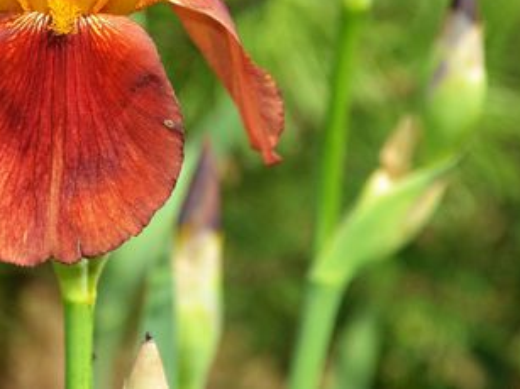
Q: What's the depth of the green stem at (x=336, y=127) in this frame? Report lengths in metres. A rough figure will do. Answer in a sentence.
A: Along the camera's viewing axis, the green stem at (x=336, y=127) is 0.67 m out.
Q: Please report the distance between the lens and the red petal at (x=53, y=137). Report lengths in metres. A rough figure will do. Answer in a sentence.
A: From the lens, the red petal at (x=53, y=137) is about 0.53 m away.
